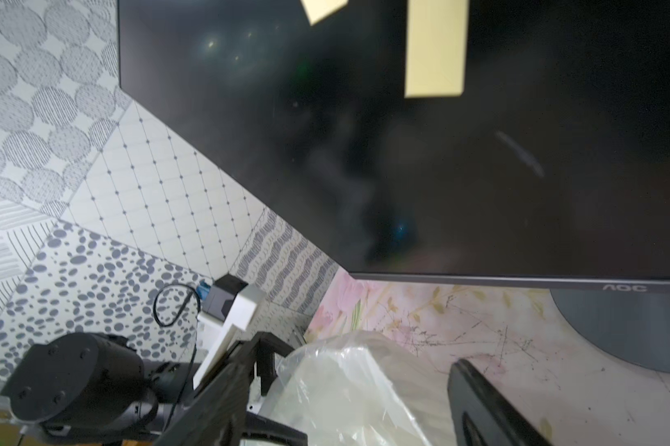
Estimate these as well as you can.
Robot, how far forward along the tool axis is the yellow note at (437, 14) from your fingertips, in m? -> 0.051m.
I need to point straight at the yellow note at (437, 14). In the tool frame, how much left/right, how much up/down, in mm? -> It's 30mm to the right and 105mm up.
